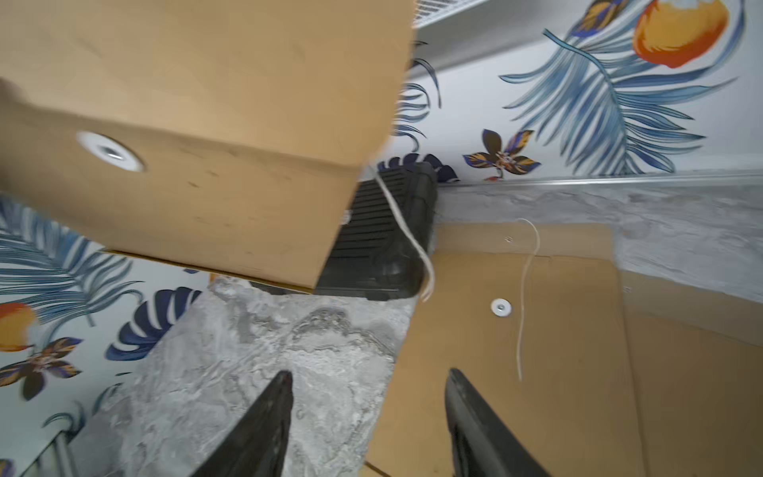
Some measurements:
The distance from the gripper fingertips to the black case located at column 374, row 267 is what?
Roughly 31 centimeters.
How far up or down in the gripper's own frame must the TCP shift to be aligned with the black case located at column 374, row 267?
Down: 14 centimeters.
